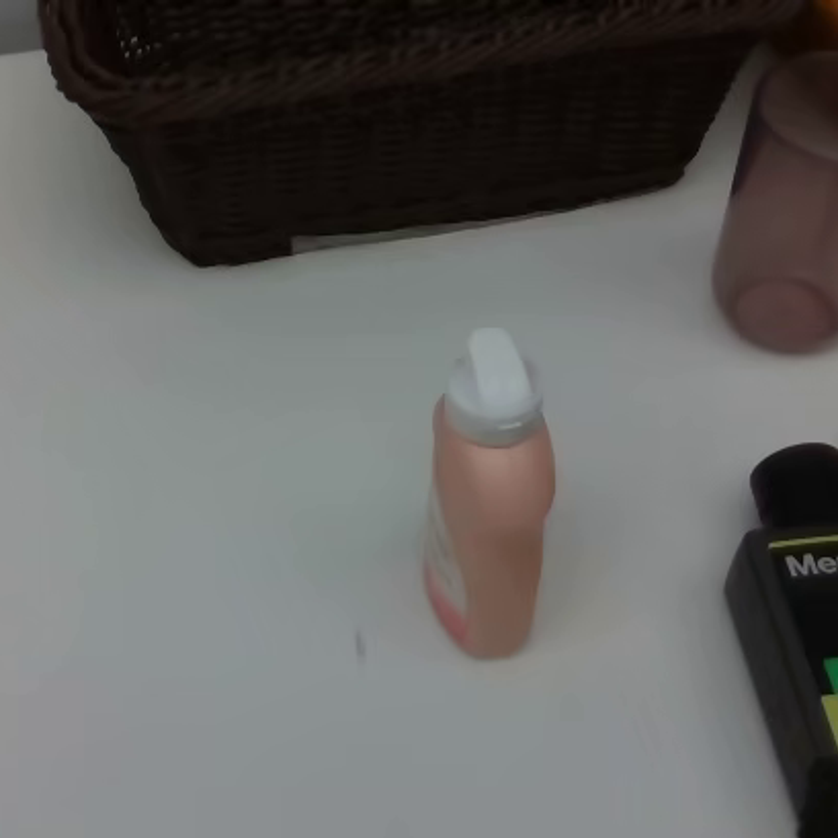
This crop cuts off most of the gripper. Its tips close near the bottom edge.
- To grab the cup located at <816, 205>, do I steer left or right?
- Right
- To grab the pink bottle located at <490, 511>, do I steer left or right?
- Right
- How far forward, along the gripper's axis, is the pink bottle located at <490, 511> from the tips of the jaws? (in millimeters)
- 223 mm
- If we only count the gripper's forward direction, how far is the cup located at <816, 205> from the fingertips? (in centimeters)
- 33.6 cm
